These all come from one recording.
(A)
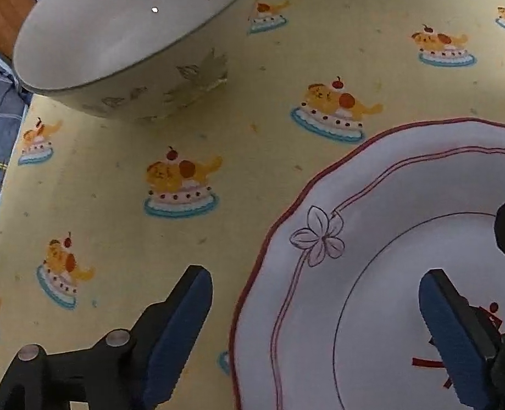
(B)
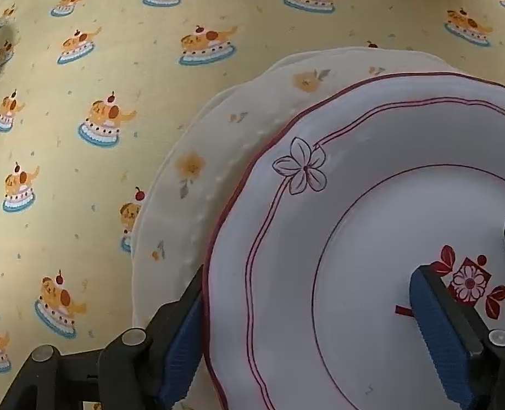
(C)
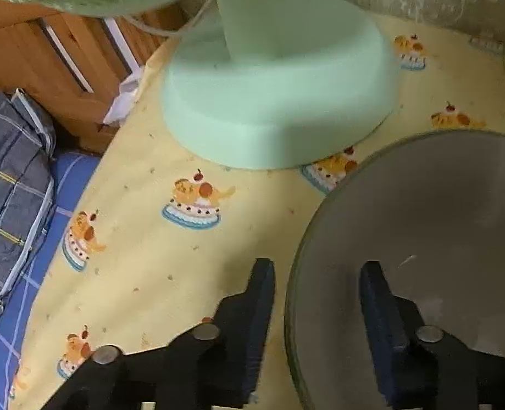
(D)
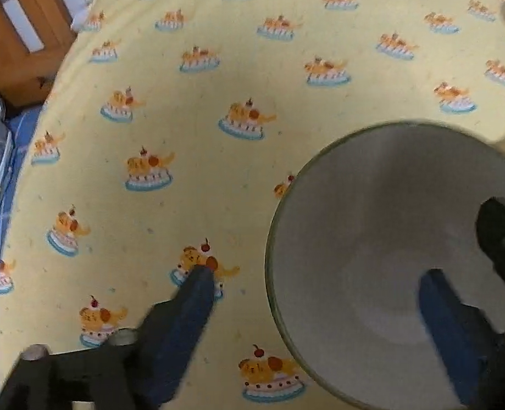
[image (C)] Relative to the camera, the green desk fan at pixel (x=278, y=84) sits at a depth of 0.19 m.
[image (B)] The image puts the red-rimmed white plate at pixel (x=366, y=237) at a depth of 0.12 m.
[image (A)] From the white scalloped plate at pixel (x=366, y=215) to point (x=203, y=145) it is 0.09 m.
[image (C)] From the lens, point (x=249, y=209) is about 0.18 m away.
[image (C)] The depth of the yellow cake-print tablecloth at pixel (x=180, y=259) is 0.18 m.
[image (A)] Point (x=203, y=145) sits 0.16 m from the camera.
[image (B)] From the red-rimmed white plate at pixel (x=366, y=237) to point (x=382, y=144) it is 0.04 m.
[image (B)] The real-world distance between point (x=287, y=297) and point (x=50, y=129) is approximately 0.20 m.
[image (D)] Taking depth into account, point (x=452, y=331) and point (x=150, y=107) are 0.27 m apart.
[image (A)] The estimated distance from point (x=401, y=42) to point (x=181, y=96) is 0.13 m.
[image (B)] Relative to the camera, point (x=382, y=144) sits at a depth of 0.12 m.
